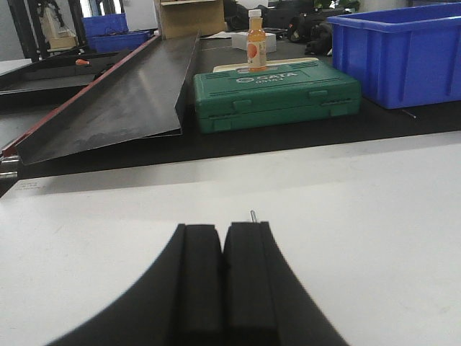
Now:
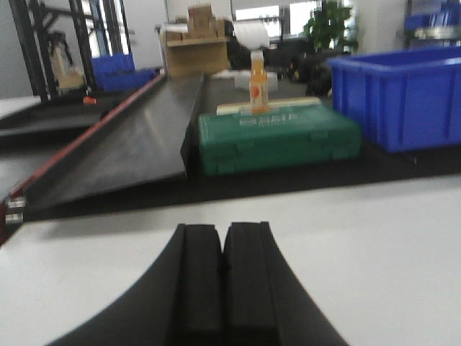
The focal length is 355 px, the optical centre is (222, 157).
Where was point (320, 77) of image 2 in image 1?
[320, 37]
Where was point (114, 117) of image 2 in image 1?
[108, 77]
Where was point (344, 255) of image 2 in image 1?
[340, 208]
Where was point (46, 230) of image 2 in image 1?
[41, 185]
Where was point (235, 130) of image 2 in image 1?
[232, 87]
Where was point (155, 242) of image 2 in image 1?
[152, 198]
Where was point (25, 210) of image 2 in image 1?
[19, 168]
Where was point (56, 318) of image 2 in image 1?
[53, 268]
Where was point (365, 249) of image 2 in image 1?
[361, 203]
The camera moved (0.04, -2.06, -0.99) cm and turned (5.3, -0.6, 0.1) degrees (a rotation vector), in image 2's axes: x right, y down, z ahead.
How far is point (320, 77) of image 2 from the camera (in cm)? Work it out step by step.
Same point in image 1: (320, 37)
Lens distortion: small
Without the rotation = (320, 37) rotated by (-5.3, 0.6, -0.1) degrees = (321, 72)
Parallax in y = 72 - 77 = -5 px, too small to triangulate
Depth: about 152.9 cm
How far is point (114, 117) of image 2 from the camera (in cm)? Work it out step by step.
Same point in image 1: (108, 77)
Lens distortion: small
Without the rotation = (108, 77) rotated by (-5.3, 0.6, -0.1) degrees = (114, 111)
Parallax in y = 111 - 117 = -6 px, too small to triangulate
Depth: about 127.7 cm
